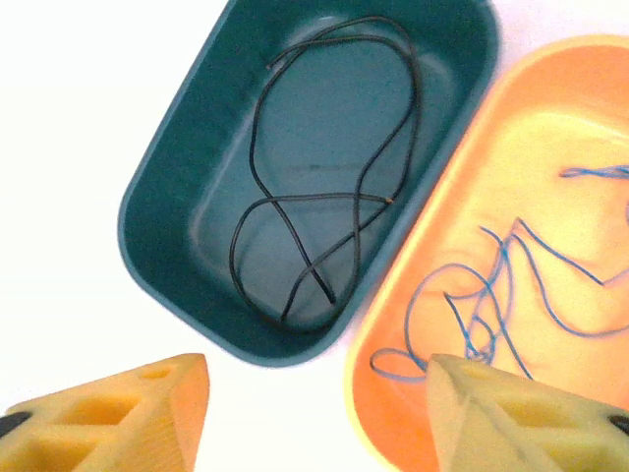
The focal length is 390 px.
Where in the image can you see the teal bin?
(157, 265)

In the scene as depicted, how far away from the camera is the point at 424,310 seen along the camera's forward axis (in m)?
0.253

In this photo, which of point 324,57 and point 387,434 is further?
point 324,57

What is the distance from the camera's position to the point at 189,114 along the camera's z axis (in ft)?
0.829

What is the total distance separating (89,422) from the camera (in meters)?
0.071

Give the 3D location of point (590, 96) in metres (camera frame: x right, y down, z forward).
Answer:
(0.159, -0.080, 0.219)

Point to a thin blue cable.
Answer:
(467, 329)

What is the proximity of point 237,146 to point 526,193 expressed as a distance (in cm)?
20.5

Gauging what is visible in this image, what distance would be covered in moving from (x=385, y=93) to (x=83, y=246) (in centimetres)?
27.9

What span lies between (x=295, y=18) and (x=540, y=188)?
0.672 feet

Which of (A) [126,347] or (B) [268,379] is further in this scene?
(A) [126,347]

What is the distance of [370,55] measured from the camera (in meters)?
0.277

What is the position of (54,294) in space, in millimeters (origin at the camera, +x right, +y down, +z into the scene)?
(-226, 51, 335)

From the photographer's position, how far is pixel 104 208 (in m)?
0.329

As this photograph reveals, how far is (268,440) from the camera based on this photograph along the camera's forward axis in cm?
27.6

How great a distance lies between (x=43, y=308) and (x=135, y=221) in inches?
6.49

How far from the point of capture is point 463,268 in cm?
24.9

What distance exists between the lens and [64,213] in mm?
339

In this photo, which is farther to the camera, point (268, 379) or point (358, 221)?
point (268, 379)

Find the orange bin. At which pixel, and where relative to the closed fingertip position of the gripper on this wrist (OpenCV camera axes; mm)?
[550,128], offset (149, -102, 148)
